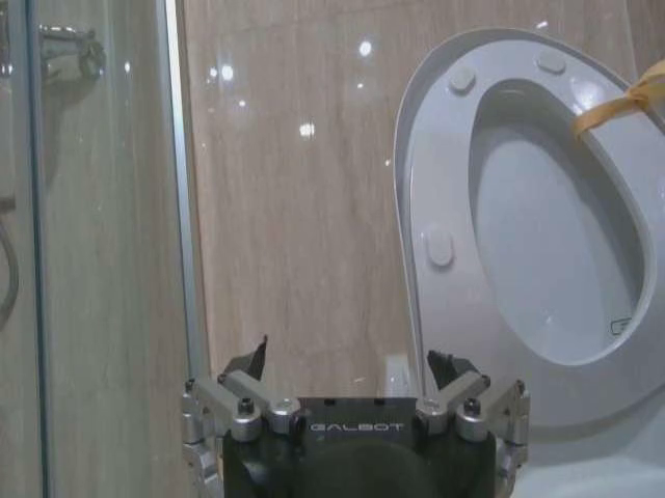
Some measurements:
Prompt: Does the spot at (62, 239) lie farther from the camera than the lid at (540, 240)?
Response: Yes

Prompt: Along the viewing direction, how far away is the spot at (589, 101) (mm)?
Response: 445 mm

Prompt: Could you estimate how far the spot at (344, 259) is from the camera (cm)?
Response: 76.3 cm

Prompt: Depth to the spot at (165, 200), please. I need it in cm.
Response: 73.9 cm

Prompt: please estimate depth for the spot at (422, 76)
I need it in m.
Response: 0.489 m

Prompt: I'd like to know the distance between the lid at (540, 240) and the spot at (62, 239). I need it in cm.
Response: 93.6 cm

